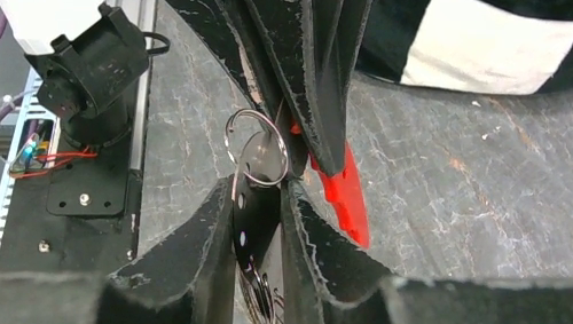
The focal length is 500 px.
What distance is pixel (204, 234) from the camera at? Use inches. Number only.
3.9
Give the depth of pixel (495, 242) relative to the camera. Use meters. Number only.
0.506
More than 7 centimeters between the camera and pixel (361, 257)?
yes
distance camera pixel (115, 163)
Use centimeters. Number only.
47.3
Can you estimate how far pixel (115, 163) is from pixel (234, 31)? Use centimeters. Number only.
37.0
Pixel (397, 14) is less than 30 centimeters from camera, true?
no
